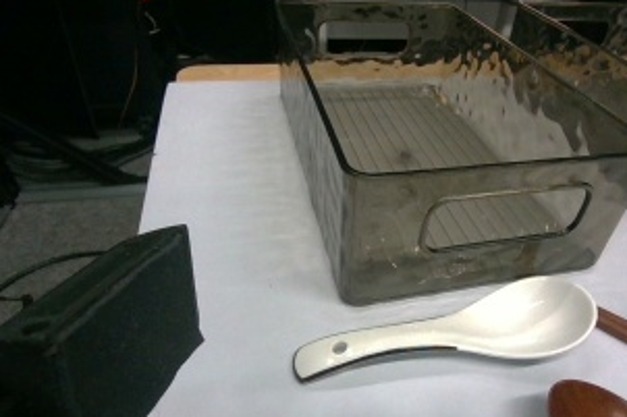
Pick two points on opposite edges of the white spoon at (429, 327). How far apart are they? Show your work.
Actual size ≈ 12.3 cm
Edges: (321, 338), (596, 311)
Size in the image = √((596 - 321)² + (338 - 311)²) = 276 px
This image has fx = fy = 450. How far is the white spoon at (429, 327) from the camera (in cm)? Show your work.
Depth = focal length × actual size / size in the image = 450 × 12.3 / 276 = 20.1 cm
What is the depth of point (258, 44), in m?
1.584
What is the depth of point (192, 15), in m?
1.700
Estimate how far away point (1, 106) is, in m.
1.116
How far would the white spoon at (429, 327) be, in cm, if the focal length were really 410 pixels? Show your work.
Depth = focal length × actual size / size in the image = 410 × 12.3 / 276 = 18.3 cm
